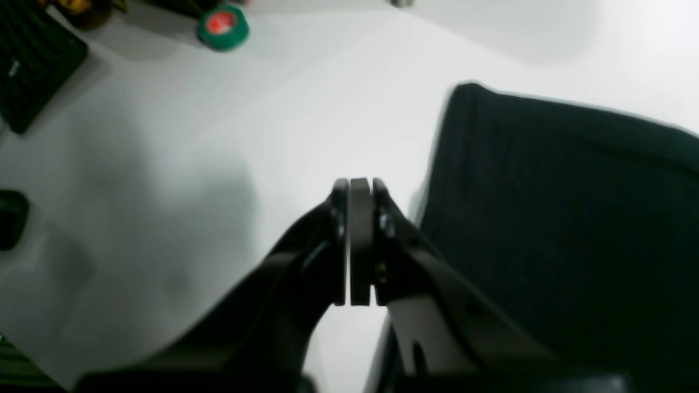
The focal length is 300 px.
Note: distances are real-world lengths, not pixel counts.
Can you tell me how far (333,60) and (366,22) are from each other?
64mm

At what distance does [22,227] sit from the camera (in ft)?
1.08

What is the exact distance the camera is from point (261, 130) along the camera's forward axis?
12.02 inches

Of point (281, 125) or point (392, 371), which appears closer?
point (392, 371)

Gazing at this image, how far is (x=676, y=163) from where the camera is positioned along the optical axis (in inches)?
8.24

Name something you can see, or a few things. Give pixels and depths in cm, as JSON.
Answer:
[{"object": "green tape roll", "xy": [223, 25], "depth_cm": 37.6}, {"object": "dark panel", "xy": [33, 65], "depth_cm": 38.7}, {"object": "shirt", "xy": [573, 218], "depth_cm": 21.2}]

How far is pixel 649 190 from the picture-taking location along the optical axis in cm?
20.8

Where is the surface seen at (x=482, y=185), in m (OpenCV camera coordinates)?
(0.100, -0.011, 0.234)

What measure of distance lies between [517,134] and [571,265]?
0.11 m

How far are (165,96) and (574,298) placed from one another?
456 mm

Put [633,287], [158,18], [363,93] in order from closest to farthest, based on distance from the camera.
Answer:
[633,287] → [363,93] → [158,18]

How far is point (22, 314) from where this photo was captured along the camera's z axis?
28.1 cm

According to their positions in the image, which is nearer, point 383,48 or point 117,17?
point 383,48

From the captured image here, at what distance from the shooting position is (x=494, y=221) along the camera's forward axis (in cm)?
22.2

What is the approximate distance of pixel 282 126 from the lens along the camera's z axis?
0.988ft

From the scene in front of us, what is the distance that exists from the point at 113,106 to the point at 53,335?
0.893ft

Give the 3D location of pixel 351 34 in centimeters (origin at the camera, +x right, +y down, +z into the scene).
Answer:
(-0.4, -18.7, 33.6)

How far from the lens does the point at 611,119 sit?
0.23 meters
